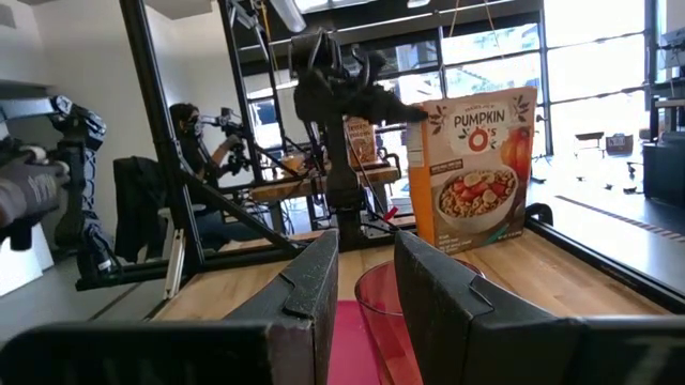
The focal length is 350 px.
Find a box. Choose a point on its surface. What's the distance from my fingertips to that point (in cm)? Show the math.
Where the fingertips would meet: pixel (376, 253), depth ≈ 10.9 cm
Box: pixel (469, 145), depth ≈ 62.0 cm
Ahead = object depth − fingertip depth = 62.0 − 10.9 = 51.1 cm
Right of the fingertips ≈ 21.5 cm
Down from the fingertips ≈ -10.3 cm
Distance = √(ahead² + right² + down²) = √(51.1² + 21.5² + (-10.3)²) = 56.4 cm
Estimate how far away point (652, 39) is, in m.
3.514
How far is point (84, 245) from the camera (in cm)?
78.3
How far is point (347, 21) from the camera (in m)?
4.003
